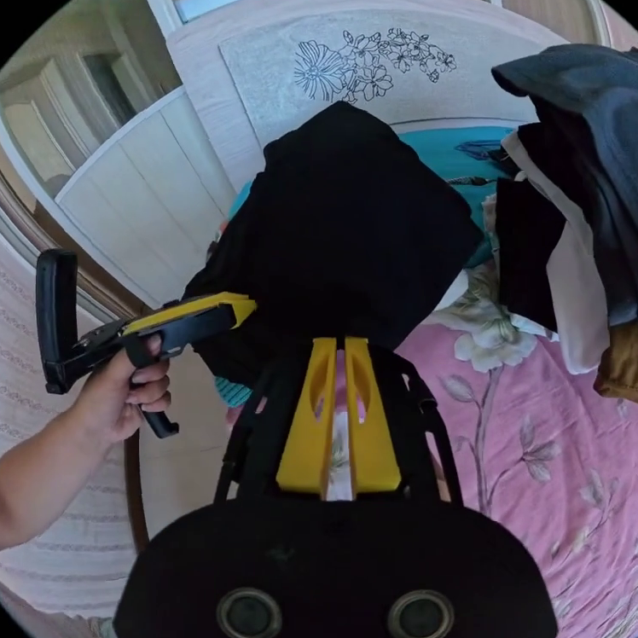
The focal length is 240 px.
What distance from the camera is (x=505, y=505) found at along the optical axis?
5.54 inches

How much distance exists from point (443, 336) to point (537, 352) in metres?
0.126

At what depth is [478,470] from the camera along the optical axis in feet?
0.557

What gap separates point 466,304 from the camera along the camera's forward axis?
0.262m

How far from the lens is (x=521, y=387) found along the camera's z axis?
0.195 m

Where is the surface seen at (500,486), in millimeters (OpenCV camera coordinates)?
(175, 161, 153)

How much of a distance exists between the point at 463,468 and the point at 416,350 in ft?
0.447

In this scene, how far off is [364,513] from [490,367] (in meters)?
0.249

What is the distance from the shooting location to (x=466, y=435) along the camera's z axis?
19.1cm

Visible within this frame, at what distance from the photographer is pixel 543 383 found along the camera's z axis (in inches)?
7.39

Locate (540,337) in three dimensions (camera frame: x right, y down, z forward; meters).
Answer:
(0.270, 0.017, 0.214)

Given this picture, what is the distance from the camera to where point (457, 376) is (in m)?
0.223

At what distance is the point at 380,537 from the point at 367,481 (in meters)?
0.018

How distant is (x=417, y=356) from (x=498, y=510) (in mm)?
190

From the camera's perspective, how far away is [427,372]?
235 mm

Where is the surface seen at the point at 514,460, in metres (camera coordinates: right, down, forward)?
(0.194, 0.138, 0.160)

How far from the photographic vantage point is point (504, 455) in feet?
0.548
